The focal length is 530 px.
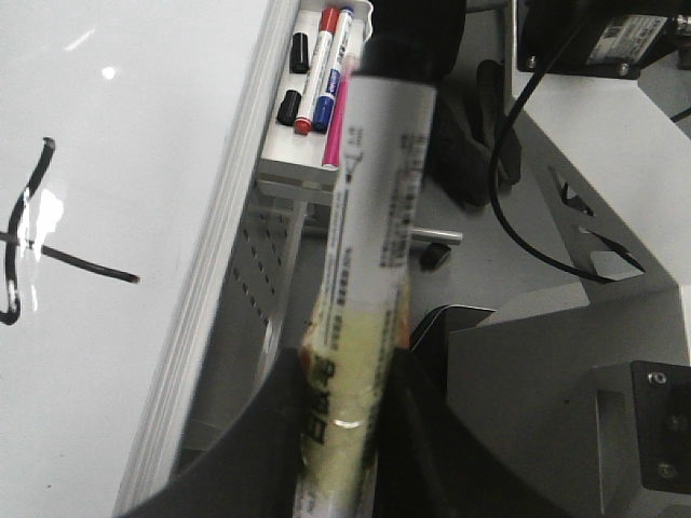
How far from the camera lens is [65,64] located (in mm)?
233

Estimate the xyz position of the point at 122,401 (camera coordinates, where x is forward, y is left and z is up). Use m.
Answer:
(0.218, 0.091, -0.067)

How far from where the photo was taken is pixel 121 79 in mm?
249

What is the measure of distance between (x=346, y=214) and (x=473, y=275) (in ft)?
3.630

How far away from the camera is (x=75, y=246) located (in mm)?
220

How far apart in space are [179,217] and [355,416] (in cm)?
17.6

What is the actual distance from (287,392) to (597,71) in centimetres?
41.7

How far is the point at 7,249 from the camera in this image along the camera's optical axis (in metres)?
0.204

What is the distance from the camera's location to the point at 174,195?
25.3 cm

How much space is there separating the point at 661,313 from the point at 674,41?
0.228 meters

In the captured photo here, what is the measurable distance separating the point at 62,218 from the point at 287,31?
0.578 ft

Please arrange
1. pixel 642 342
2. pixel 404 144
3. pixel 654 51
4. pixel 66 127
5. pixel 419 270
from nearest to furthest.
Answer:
pixel 404 144 < pixel 66 127 < pixel 654 51 < pixel 642 342 < pixel 419 270

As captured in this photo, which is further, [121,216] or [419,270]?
[419,270]

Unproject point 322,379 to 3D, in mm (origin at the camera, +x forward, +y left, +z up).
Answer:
(101, 5, -27)

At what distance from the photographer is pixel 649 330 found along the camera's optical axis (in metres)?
0.481

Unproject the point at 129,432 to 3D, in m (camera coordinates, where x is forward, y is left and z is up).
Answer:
(0.217, 0.088, -0.079)

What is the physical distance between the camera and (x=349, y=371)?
0.100 metres

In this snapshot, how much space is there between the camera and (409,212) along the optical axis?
0.317 ft

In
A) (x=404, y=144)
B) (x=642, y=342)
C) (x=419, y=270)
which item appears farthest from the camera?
(x=419, y=270)

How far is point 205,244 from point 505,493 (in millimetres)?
212

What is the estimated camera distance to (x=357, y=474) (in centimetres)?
10.6

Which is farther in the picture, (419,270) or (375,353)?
(419,270)
